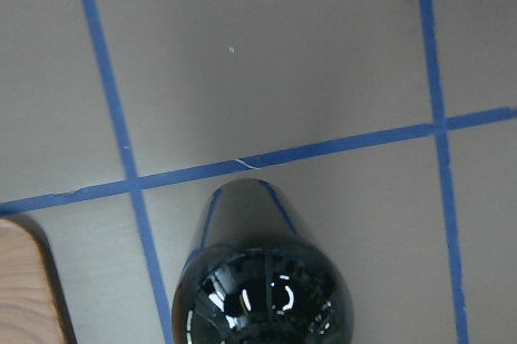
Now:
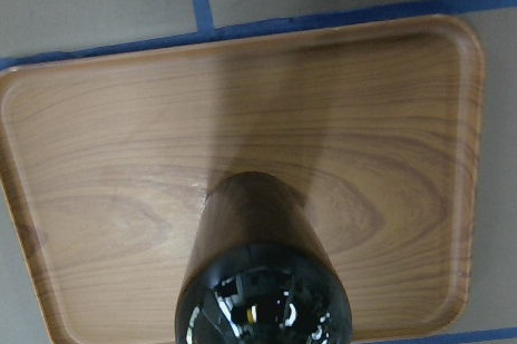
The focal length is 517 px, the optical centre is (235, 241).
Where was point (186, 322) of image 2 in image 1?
moved
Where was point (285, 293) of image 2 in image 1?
moved
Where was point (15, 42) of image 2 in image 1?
out of view
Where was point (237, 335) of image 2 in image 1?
moved
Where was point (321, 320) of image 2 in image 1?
moved
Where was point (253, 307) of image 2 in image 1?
moved
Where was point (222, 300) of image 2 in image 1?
moved
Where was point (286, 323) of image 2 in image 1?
moved
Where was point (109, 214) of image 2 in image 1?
out of view
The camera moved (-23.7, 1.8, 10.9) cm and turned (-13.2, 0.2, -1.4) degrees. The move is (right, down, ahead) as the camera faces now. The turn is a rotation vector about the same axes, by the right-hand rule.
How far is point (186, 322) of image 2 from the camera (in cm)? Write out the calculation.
Match in image 1: it moved, so can't triangulate
Depth ≈ 20.0 cm
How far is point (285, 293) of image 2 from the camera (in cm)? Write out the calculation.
Match in image 1: it moved, so can't triangulate
Depth ≈ 18.6 cm
